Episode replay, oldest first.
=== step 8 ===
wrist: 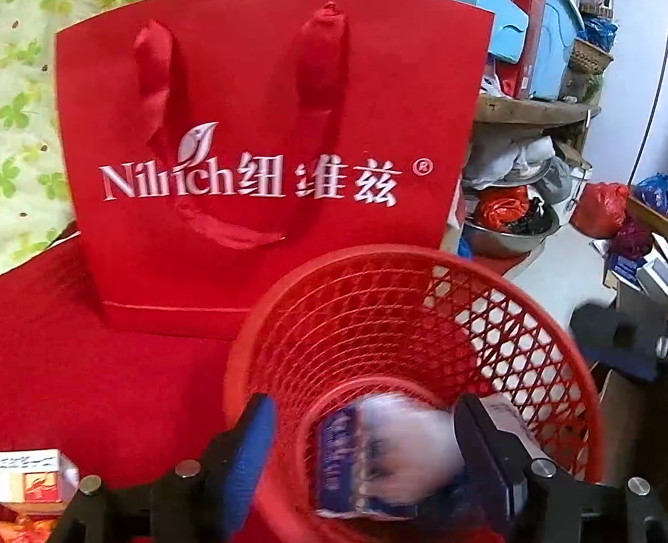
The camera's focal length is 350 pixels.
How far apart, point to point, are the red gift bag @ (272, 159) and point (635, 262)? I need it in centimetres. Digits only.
220.4
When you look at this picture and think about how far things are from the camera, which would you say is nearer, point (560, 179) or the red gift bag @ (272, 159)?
red gift bag @ (272, 159)
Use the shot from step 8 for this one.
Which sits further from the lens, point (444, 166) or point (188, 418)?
point (188, 418)
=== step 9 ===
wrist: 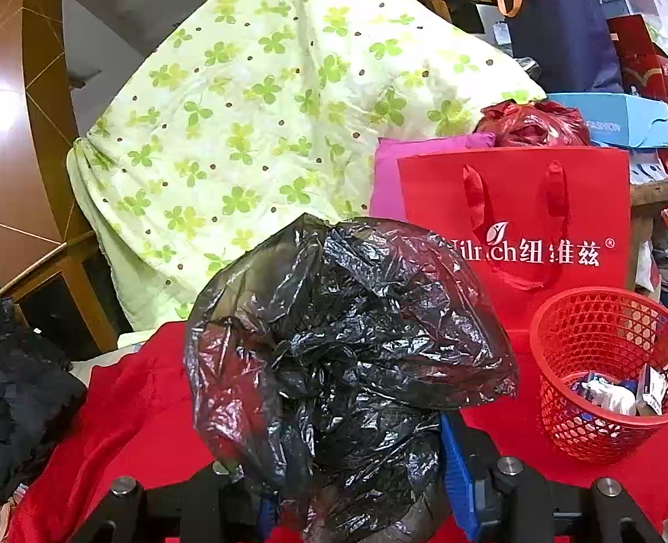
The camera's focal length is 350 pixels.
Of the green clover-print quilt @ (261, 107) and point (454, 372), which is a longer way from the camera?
green clover-print quilt @ (261, 107)
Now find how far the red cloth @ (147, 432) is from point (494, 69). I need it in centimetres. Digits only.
111.0
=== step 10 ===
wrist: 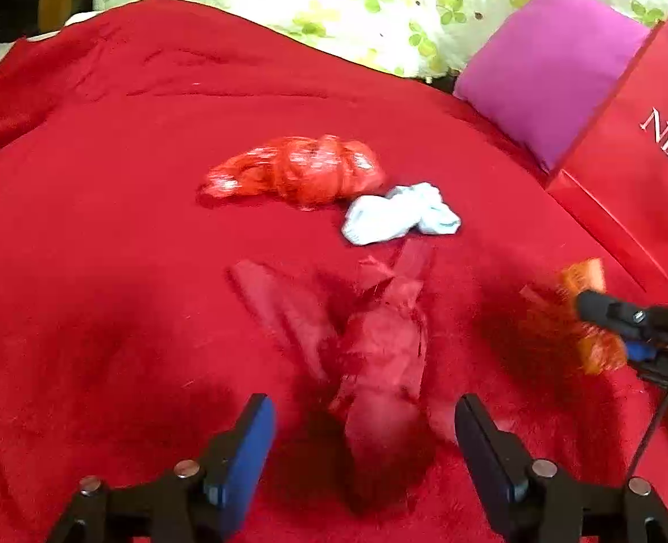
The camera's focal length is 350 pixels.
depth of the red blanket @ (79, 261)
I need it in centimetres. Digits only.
17.1
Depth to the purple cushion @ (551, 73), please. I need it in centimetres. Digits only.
40.5
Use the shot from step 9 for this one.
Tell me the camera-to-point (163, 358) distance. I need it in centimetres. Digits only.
76.5
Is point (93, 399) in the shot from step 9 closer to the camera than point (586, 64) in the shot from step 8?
Yes
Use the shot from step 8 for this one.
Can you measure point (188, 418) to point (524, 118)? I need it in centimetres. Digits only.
69.5
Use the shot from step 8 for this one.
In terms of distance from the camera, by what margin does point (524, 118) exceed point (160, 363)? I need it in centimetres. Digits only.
22.5
